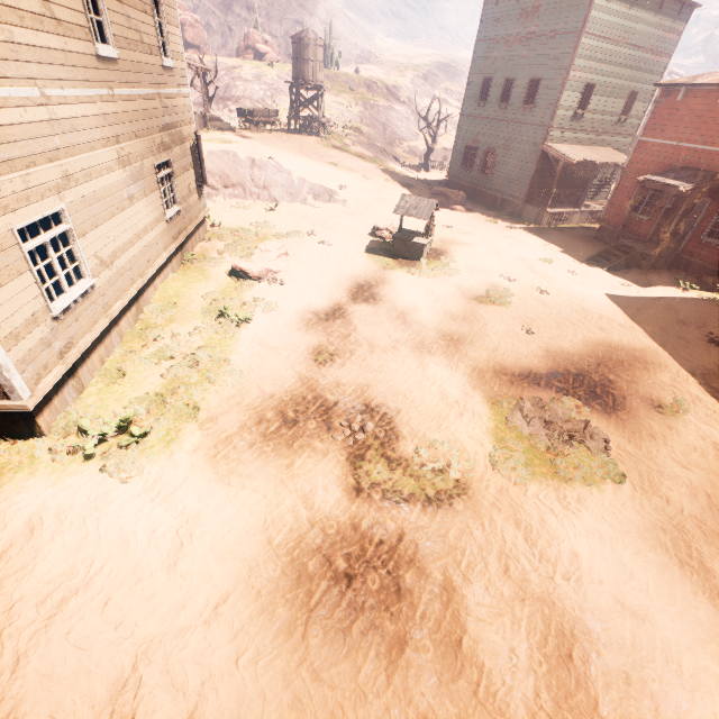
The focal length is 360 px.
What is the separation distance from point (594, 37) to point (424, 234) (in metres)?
14.6

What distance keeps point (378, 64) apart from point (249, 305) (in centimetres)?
7253

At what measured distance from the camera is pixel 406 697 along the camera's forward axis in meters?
4.12

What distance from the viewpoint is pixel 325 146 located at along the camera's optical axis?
97.1 feet

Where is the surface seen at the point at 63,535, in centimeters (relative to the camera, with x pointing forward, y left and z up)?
(517, 426, -253)

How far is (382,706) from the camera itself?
4039mm

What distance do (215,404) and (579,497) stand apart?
724 centimetres

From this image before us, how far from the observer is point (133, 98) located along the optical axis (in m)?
9.04

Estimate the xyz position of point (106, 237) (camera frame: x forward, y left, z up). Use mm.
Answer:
(8000, 5637, 2713)

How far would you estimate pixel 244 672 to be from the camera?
414 centimetres

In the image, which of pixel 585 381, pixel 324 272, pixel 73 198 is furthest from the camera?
pixel 324 272

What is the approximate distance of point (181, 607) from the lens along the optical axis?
4617mm

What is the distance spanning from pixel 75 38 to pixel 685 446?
48.6ft

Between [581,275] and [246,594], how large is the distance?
55.1ft

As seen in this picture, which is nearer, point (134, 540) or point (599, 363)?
point (134, 540)

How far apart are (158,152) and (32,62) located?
4945mm

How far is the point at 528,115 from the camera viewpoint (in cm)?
2122

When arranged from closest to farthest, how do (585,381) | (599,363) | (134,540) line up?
(134,540) < (585,381) < (599,363)

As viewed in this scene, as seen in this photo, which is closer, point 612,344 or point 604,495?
point 604,495

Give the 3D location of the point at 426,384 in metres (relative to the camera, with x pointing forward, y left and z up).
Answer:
(8.70, -1.62, -0.61)

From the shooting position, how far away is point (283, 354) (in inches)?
361

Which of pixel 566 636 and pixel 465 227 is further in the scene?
pixel 465 227

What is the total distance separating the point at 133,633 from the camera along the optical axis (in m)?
4.35
